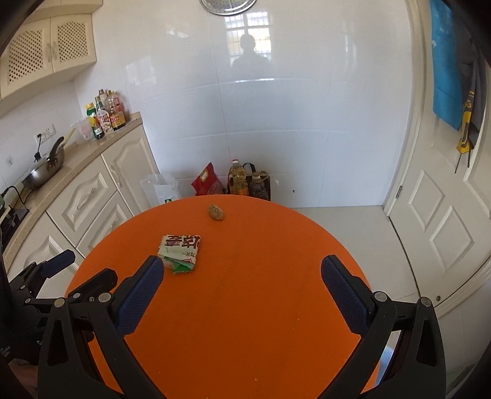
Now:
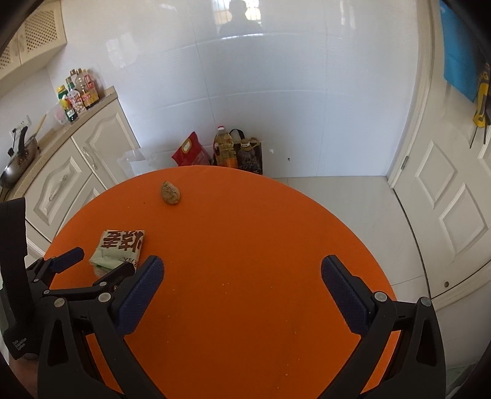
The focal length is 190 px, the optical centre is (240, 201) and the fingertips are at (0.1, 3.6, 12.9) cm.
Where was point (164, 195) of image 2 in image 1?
[213, 213]
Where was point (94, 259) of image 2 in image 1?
[160, 253]
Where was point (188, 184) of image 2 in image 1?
[229, 206]
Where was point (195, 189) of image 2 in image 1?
[234, 211]
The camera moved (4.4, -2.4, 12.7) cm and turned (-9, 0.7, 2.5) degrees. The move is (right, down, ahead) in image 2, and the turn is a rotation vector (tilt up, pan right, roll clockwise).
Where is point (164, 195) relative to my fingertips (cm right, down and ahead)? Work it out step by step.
Same point in image 1: (213, 213)
Lens distortion: too large to triangulate
Depth ≈ 24.1 cm
Right of the camera ≈ -10.2 cm
Down from the camera ≈ -0.9 cm
Offset = (right, down, depth) - fingertips = (-10.2, -0.9, 24.1) - (0.1, 3.6, 12.9) = (-10.3, -4.5, 11.2) cm
Between the fingers? no
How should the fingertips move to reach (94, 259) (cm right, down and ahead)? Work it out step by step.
Same point in image 1: (160, 253)
Lens distortion: too large to triangulate
Depth ≈ 17.3 cm
Right of the camera ≈ -18.1 cm
Down from the camera ≈ 7.1 cm
Offset = (right, down, depth) - fingertips = (-18.1, 7.1, 17.3) - (0.1, 3.6, 12.9) = (-18.2, 3.5, 4.4) cm
Between the fingers? no
